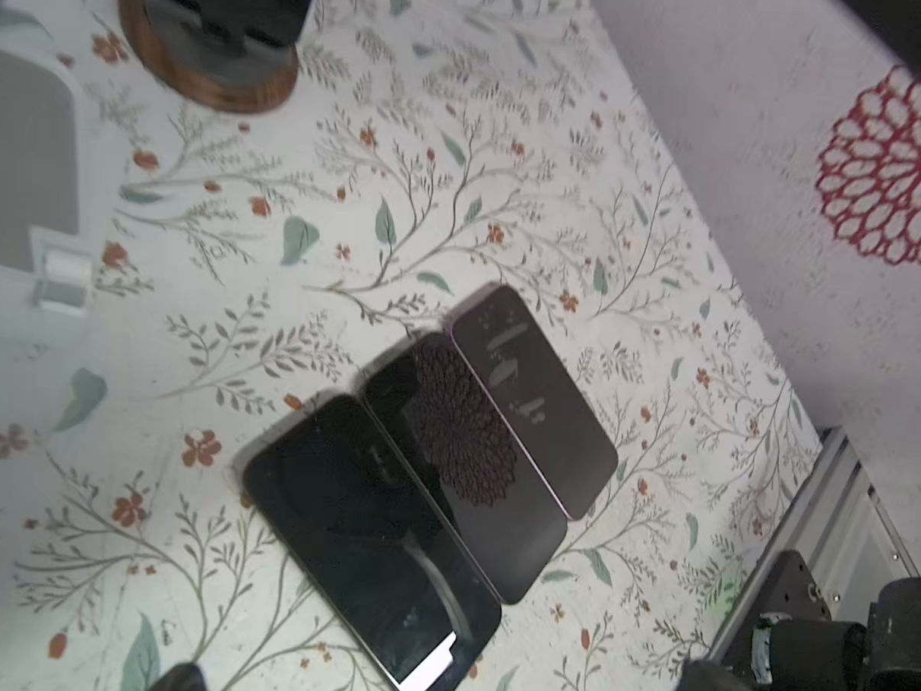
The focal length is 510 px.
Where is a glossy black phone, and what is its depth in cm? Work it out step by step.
Location: (334, 491)
Opposite edges: (290, 429), (468, 668)
Apparent size = sqrt((468 - 290)**2 + (668 - 429)**2) = 298 px
True size ~ 14.7 cm
Distance from the camera = focal length * true size / apparent size = 510 * 14.7 / 298 = 25.2 cm
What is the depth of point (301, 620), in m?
0.24
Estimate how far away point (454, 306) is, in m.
0.34
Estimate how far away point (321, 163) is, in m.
0.31
